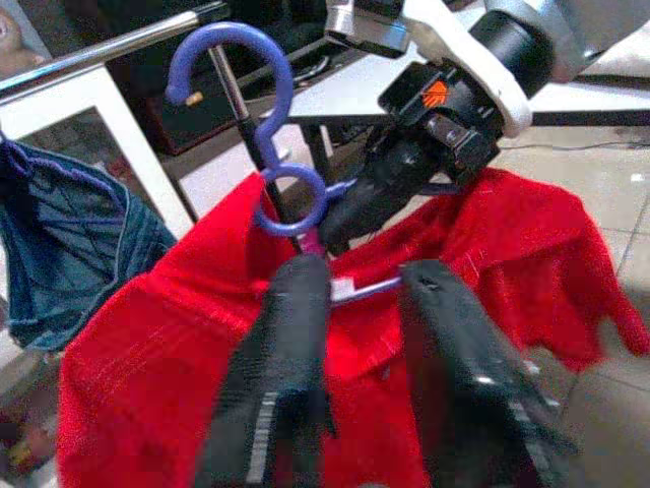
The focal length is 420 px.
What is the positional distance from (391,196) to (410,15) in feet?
0.281

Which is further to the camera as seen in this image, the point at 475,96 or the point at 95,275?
the point at 95,275

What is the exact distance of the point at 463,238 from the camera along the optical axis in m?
0.233

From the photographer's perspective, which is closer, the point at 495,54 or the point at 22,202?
the point at 495,54

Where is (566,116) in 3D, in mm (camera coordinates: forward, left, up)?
(475, -274, 149)

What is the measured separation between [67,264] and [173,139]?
52.0cm

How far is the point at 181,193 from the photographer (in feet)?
3.294

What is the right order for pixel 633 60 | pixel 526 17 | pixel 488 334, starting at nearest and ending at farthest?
1. pixel 488 334
2. pixel 526 17
3. pixel 633 60

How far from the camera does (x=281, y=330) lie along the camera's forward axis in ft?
0.218

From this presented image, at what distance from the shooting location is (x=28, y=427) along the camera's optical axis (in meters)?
0.907

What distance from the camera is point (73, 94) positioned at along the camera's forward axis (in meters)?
0.802

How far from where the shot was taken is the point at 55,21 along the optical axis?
98.8cm

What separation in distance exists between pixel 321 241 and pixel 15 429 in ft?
3.392

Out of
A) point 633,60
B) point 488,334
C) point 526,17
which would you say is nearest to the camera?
point 488,334

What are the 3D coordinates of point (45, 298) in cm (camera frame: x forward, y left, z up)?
(54.7, 38.3, -7.2)

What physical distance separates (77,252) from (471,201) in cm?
53.5

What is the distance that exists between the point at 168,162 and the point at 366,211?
875mm

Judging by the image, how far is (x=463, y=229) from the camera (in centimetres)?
23.3

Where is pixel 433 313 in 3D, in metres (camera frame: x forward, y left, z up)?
(0.073, -0.018, -0.012)

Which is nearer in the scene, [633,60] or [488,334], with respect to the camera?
[488,334]

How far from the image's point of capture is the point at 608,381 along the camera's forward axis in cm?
87.5

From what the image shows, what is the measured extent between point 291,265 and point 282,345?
0.029m

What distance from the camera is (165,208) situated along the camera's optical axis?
949mm
